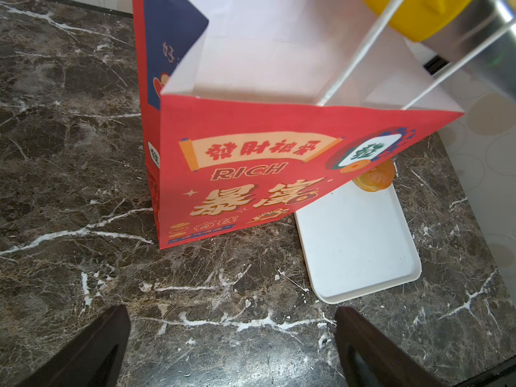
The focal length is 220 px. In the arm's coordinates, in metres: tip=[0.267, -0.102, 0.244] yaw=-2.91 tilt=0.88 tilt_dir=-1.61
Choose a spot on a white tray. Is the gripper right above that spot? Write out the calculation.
White tray: at (359, 250)
Where the gripper would land: (182, 292)
Offset right in the image ~ 0.333 m
Offset up in the image ~ 0.063 m
Image right, in the arm's axes = (cos(yaw), sin(yaw)) = (cos(-2.91), sin(-2.91)) = (-0.973, -0.230)
Image up, in the arm's axes = (-sin(yaw), cos(yaw)) = (0.230, -0.973)
Move = offset right * image right + offset up * image up = 0.333 * (-0.973, -0.230) + 0.063 * (0.230, -0.973) = (-0.310, -0.138) m
New position = tip + move = (0.267, -0.102) + (-0.310, -0.138) = (-0.043, -0.240) m
Distance to move = sqrt((-0.310)**2 + (-0.138)**2) = 0.339 m
Lined up (within 0.02 m)? 0.339 >= 0.02, so no
